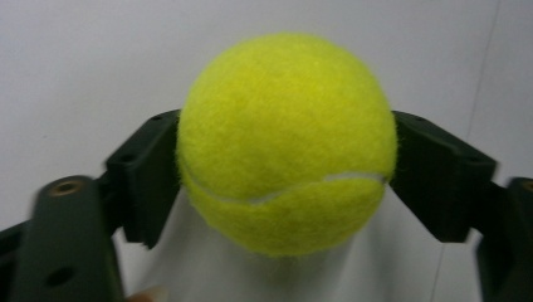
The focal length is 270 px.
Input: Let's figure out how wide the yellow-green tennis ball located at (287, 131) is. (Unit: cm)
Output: Something like 5.2 centimetres.
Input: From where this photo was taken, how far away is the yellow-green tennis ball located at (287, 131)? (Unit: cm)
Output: 5.7 centimetres or so.
